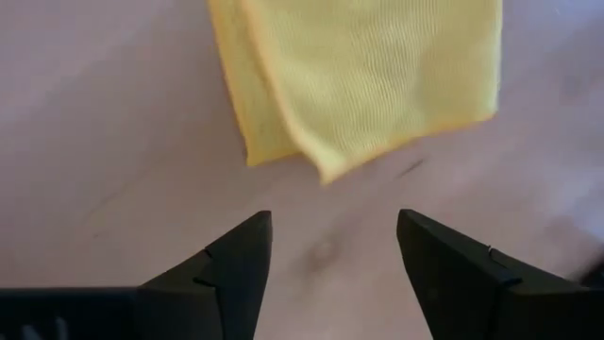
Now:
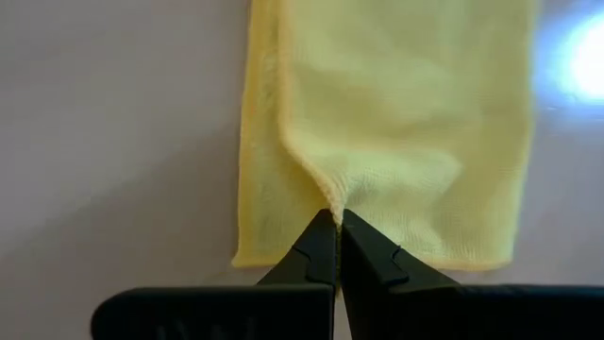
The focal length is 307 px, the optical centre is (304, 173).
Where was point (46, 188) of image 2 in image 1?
out of view
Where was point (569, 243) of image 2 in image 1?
[515, 132]
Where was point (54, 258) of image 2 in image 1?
[1, 158]
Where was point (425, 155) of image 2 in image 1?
[334, 49]
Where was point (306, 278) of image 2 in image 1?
on the gripper
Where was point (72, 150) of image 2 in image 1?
out of view
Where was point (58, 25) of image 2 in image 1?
out of view
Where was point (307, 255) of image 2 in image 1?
on the gripper
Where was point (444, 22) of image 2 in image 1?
out of view
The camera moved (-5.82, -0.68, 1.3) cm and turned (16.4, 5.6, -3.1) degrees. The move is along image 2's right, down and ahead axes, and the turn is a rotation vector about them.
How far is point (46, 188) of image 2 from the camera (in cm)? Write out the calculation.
In image 1: out of view, so can't triangulate
Depth ≈ 9.8 cm
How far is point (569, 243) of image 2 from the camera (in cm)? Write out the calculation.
In image 1: (515, 132)
Lens distortion: small
With the camera's turn undone = (515, 132) rotated by (-16.4, -5.6, 3.1) degrees = (474, 231)
Parallax in x = 474 - 569 = -95 px
Pixels from centre = 474 - 304 = 170 px
Depth = (focal length * move right - pixels from centre * move ahead) / parallax = (307 * (-5.82) - 170 * 1.3) / (-95) = (-1786.74 - 221) / (-95) = -2007.74 / (-95) = 21.1 cm
